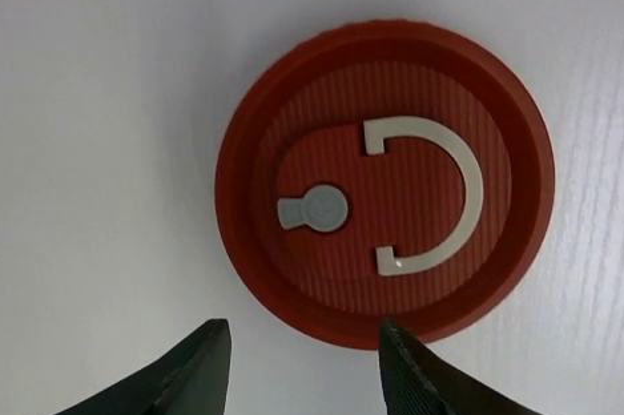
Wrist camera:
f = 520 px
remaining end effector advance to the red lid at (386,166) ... 5.6cm.
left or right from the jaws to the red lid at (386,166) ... Right.
